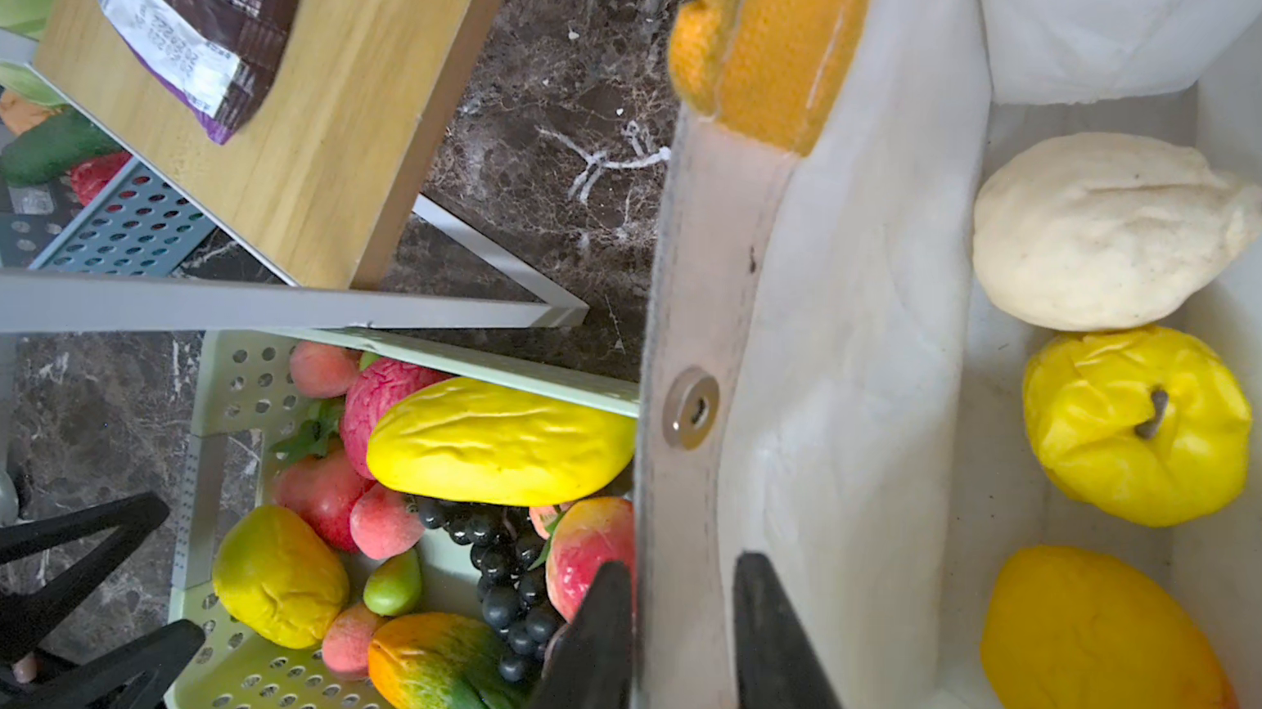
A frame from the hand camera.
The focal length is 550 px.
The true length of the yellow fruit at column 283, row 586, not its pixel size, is eight centimetres.
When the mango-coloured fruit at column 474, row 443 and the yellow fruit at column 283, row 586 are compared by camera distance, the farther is the yellow fruit.
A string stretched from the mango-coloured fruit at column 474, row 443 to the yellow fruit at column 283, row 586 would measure fifteen centimetres.
